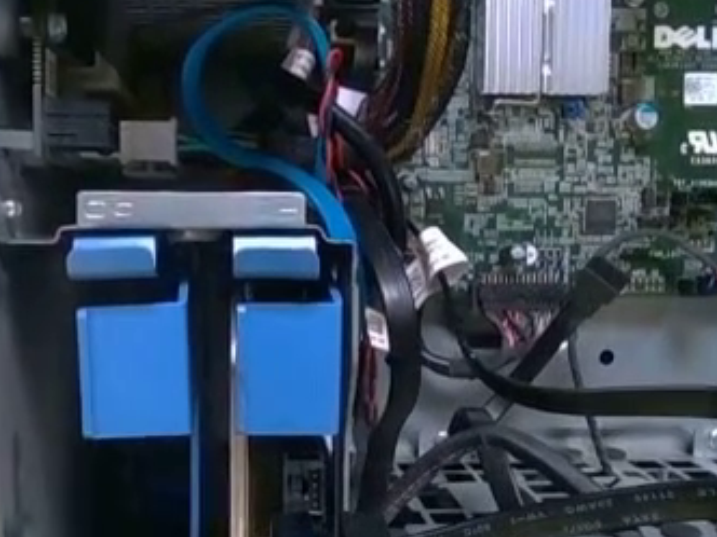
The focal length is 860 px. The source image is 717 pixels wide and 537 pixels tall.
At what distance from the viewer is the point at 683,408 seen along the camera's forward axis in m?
0.334

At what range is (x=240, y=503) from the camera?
0.564 feet

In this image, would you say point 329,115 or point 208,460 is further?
point 329,115

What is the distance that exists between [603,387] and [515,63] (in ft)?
0.413

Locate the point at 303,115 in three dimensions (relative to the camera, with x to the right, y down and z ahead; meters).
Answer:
(-0.015, -0.040, 0.226)

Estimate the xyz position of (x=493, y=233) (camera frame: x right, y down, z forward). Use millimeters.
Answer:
(47, -12, 310)

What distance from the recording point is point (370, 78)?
0.270m

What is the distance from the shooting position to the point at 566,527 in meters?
0.179

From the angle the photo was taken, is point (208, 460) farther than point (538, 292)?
No

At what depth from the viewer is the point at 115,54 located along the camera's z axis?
0.206 metres

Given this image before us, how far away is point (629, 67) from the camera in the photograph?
0.313 meters

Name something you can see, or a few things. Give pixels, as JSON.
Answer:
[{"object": "thin blue wire", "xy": [191, 91]}]

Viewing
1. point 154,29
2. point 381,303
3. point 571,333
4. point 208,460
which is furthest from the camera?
point 571,333

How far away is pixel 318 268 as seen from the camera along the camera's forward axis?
162mm

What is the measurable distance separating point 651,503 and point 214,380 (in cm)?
9.3

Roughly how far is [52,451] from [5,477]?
0.044 meters

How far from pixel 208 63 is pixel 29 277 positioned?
0.090m

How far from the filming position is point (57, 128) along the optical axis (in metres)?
0.170
